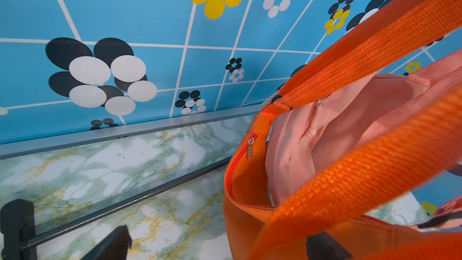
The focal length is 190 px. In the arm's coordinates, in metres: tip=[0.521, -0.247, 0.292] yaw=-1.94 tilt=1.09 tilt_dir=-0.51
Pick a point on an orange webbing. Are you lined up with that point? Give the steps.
Orange webbing: at (431, 9)
Spot straight below the gripper: (173, 258)
Gap right in the image: about 0.099 m
Gap up in the image: about 0.095 m
Image right, in the arm's axes = (cos(yaw), sin(yaw)) = (cos(-1.94), sin(-1.94)) = (-0.361, -0.933)
Image up, in the arm's axes = (-sin(yaw), cos(yaw)) = (0.933, -0.361)
Move = gap right * image right + gap up * image up = 0.099 * (-0.361, -0.933) + 0.095 * (0.933, -0.361) = (0.053, -0.127) m
Target = tip + move = (0.521, -0.247) + (0.053, -0.127) = (0.574, -0.374) m
Length of the move = sqrt(0.053^2 + (-0.127)^2) = 0.138 m
Lined up (within 0.02 m)? 0.138 >= 0.02, so no
